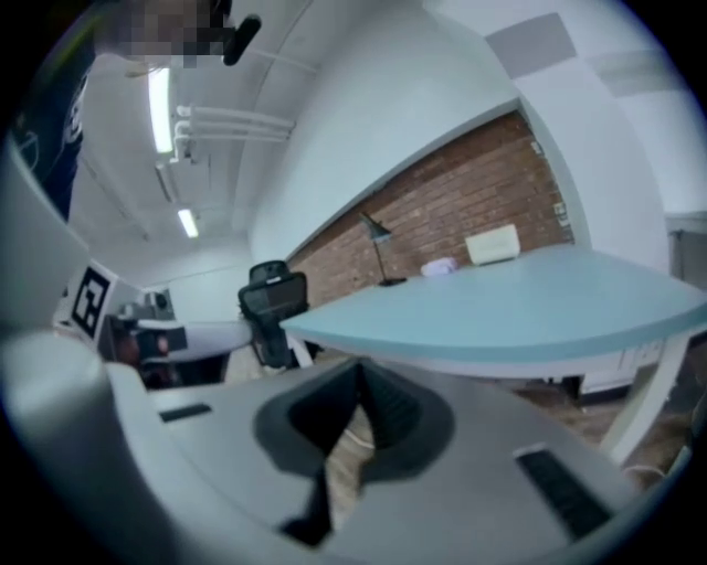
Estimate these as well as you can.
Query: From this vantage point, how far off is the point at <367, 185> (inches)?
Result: 39.9 inches
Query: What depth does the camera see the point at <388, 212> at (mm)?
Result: 1103 millimetres
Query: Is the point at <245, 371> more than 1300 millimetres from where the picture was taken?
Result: yes
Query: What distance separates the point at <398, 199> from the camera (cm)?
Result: 102.4 centimetres
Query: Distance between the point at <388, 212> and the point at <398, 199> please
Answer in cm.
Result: 11.7 centimetres
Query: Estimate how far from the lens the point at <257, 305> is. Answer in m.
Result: 1.028 metres
